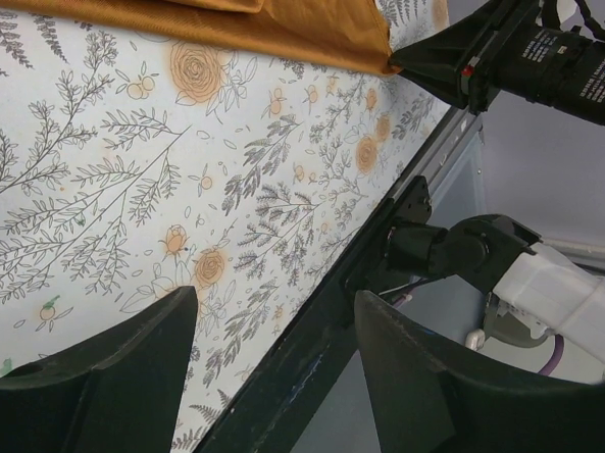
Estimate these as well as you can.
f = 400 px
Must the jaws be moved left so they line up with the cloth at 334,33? no
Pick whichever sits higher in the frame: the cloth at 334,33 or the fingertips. The cloth at 334,33.
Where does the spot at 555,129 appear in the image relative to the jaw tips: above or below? Above.
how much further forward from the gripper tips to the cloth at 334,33 29.1 centimeters.
